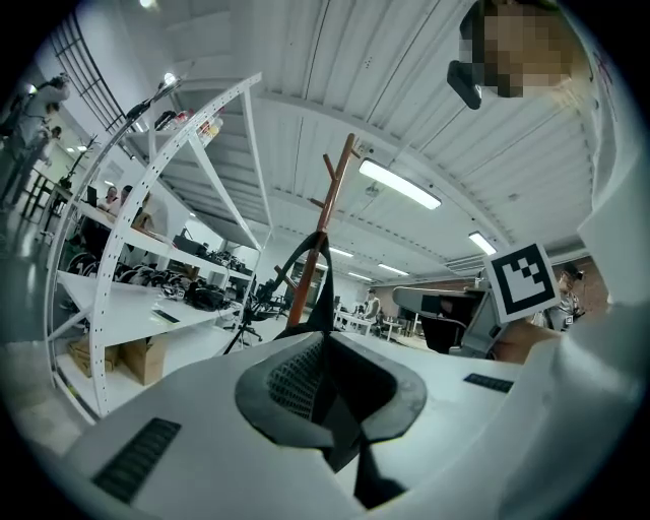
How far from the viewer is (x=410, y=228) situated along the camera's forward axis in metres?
3.018

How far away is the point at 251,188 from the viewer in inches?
53.97

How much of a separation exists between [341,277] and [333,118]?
4.453 meters

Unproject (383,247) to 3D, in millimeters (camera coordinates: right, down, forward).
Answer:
(1680, -343, 4230)

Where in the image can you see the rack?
[326, 223]

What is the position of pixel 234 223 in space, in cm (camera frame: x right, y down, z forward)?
(-80.8, -31.6, 123.8)

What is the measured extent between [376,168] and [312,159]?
106.1 cm

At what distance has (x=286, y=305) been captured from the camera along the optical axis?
5.190 meters

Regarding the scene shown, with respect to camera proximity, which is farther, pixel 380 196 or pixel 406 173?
pixel 380 196

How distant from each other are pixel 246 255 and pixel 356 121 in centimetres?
507.9

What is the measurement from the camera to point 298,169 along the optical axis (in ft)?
7.649

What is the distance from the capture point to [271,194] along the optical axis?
300.9 centimetres

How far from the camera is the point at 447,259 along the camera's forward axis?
378.0 centimetres

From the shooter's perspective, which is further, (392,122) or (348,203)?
(348,203)

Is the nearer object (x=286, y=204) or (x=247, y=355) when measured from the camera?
(x=247, y=355)

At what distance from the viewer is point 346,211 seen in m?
3.180

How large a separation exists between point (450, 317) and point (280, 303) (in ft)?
17.886

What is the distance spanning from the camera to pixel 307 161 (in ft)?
7.056
